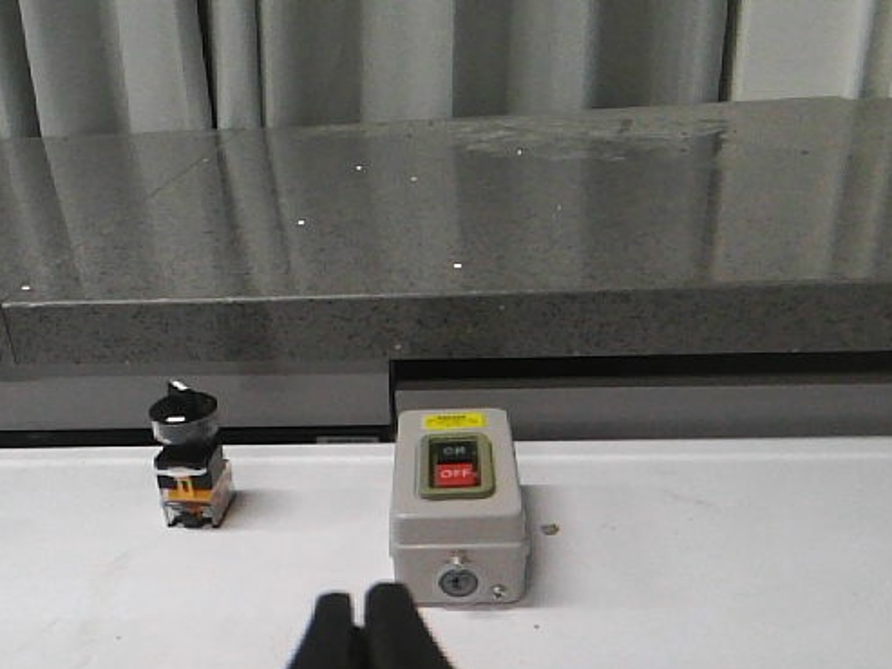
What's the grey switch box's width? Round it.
~2 inches.

